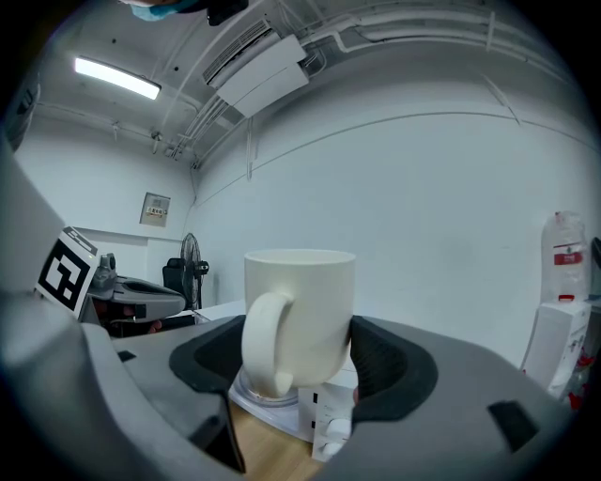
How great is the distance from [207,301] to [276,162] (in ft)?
6.36

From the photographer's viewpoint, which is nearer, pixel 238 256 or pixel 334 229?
pixel 334 229

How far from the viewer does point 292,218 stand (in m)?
1.06

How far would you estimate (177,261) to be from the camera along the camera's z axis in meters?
1.89

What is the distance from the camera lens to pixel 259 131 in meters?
1.50

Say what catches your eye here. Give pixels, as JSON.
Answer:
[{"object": "clear glass plate", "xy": [254, 396]}]

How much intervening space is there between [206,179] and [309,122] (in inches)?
80.74

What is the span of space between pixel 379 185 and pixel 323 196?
0.37 metres

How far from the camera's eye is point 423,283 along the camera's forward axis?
1.912 ft

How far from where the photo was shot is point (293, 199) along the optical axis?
1.08 meters

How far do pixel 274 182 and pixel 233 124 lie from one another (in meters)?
1.53

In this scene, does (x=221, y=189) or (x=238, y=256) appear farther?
(x=221, y=189)

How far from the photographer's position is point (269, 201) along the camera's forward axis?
1209 millimetres

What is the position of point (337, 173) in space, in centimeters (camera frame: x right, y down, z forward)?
(25.9, -48.5, 91.1)

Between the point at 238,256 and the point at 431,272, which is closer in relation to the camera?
the point at 431,272

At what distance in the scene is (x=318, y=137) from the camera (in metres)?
1.02

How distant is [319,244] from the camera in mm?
923

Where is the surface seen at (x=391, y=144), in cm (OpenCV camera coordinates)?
(59.7, -65.1, 72.7)
